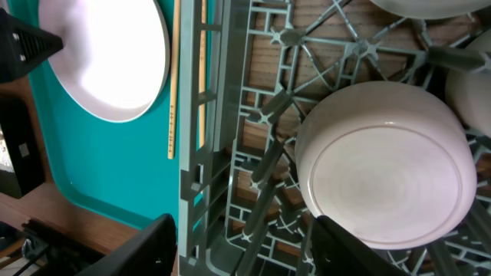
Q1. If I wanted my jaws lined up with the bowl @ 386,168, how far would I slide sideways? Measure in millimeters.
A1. 83 millimeters right

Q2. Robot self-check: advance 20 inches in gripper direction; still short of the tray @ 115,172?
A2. No

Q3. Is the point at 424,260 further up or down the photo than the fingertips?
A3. Down

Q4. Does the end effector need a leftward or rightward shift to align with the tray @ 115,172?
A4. Left

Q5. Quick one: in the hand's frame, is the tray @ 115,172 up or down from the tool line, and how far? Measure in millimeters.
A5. 136 millimeters down

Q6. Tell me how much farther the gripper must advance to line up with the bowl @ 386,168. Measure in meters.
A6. 0.052 meters

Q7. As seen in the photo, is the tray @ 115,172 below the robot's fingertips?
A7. No

